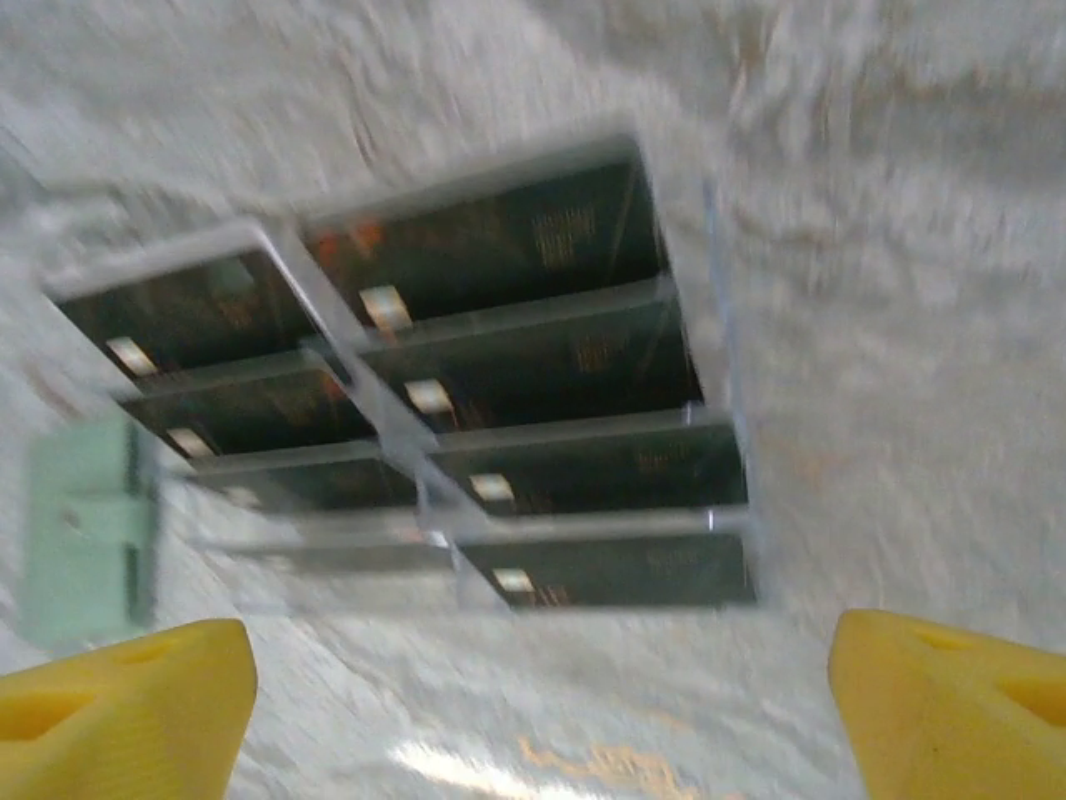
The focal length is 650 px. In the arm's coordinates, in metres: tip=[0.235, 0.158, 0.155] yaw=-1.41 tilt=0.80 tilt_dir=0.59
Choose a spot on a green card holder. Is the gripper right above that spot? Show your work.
Green card holder: at (94, 509)
Spot straight below the gripper: (700, 606)
Offset right in the picture ≈ -0.276 m
Offset up in the picture ≈ 0.046 m
Picture right, in the arm's axes = (cos(yaw), sin(yaw)) = (cos(-1.41), sin(-1.41)) = (0.160, -0.987)
Picture up, in the arm's axes = (-sin(yaw), cos(yaw)) = (0.987, 0.160)
Move = offset right × picture right + offset up × picture up = -0.276 × (0.160, -0.987) + 0.046 × (0.987, 0.160) = (0.001, 0.280) m
Goal = tip + move = (0.235, 0.158) + (0.001, 0.280) = (0.236, 0.438) m
Length of the move = √(0.001² + 0.280²) = 0.280 m
Lined up (within 0.02 m)? 0.280 ≥ 0.02, so no
